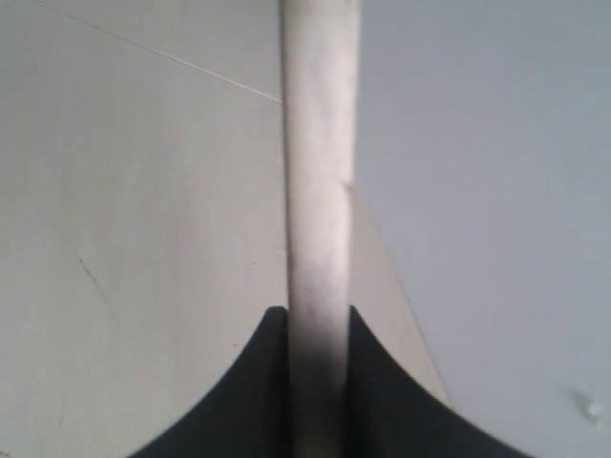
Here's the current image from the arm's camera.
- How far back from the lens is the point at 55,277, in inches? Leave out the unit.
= 14.0
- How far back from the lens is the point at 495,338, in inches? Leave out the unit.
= 17.7
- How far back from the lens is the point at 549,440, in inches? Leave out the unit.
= 15.3
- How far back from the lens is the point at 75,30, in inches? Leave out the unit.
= 22.9
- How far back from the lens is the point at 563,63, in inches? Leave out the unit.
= 17.3
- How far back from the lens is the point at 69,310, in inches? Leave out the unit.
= 13.5
